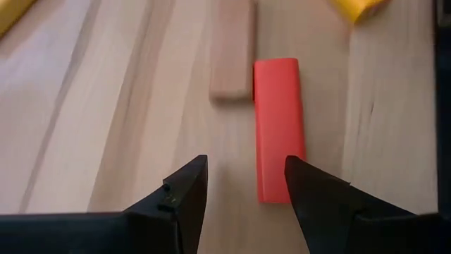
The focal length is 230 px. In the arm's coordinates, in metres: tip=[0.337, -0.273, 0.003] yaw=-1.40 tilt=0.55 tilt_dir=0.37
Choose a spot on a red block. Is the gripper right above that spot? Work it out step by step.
Red block: pixel (279, 127)
Where the gripper would land: (249, 169)
Offset right in the image ~ 0.016 m
Offset up in the image ~ 0.022 m
Image right, in the arm's axes = (cos(yaw), sin(yaw)) = (cos(-1.40), sin(-1.40)) = (0.170, -0.985)
Image up, in the arm's axes = (-sin(yaw), cos(yaw)) = (0.985, 0.170)
Move = offset right * image right + offset up * image up = 0.016 * (0.170, -0.985) + 0.022 * (0.985, 0.170) = (0.024, -0.012) m
Goal = tip + move = (0.337, -0.273) + (0.024, -0.012) = (0.361, -0.285) m
Distance to move = sqrt(0.024**2 + (-0.012)**2) = 0.027 m
Lined up (within 0.02 m)? 0.027 >= 0.02, so no
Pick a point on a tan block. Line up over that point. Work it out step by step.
Tan block: pixel (234, 46)
Where the gripper would land: (249, 169)
Offset right in the image ~ -0.007 m
Offset up in the image ~ 0.072 m
Image right, in the arm's axes = (cos(yaw), sin(yaw)) = (cos(-1.40), sin(-1.40)) = (0.170, -0.985)
Image up, in the arm's axes = (-sin(yaw), cos(yaw)) = (0.985, 0.170)
Move = offset right * image right + offset up * image up = -0.007 * (0.170, -0.985) + 0.072 * (0.985, 0.170) = (0.070, 0.019) m
Goal = tip + move = (0.337, -0.273) + (0.070, 0.019) = (0.407, -0.254) m
Distance to move = sqrt(0.070**2 + 0.019**2) = 0.073 m
Lined up to begin with (within 0.02 m)? 0.073 >= 0.02, so no
